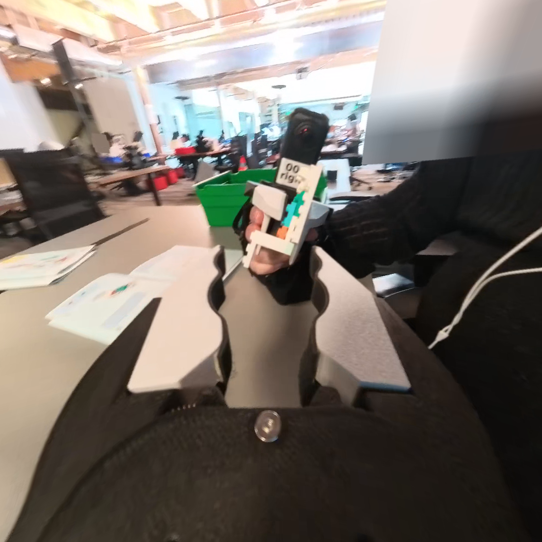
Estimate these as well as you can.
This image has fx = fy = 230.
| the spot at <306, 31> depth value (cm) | 441.6 |
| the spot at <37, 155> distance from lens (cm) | 152.3 |
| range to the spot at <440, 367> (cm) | 6.7 |
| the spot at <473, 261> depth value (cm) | 22.4 |
